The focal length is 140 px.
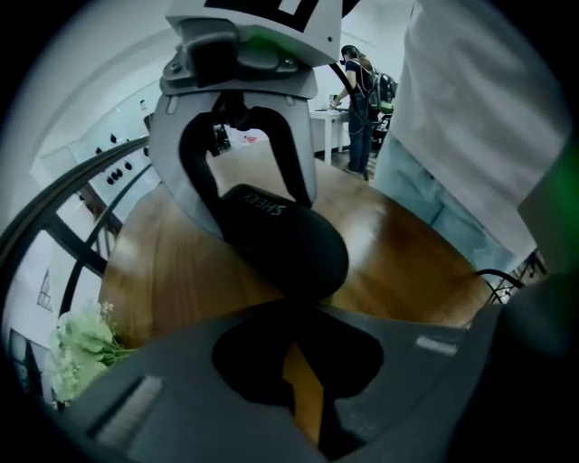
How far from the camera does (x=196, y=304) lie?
0.382 feet

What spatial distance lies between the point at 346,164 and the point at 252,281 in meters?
2.593

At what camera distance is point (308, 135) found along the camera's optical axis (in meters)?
0.107

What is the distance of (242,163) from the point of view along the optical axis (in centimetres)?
33.9

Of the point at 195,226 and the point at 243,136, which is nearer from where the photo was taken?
the point at 195,226

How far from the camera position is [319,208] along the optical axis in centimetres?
18.1

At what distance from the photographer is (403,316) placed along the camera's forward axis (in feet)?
0.285

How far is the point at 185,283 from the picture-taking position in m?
0.133

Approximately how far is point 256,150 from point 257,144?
0.301 ft

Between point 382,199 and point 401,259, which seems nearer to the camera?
point 401,259

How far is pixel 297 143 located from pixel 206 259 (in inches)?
6.44

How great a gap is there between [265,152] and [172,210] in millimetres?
297

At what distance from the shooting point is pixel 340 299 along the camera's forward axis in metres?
0.106

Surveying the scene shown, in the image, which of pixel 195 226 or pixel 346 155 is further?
pixel 346 155

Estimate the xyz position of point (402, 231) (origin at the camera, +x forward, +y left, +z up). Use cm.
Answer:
(14.1, -13.7, 0.1)

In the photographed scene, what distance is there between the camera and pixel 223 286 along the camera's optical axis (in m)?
0.128

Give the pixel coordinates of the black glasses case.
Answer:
[288,241]

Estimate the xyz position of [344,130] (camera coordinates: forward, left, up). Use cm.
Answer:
(223.1, -105.0, 203.4)
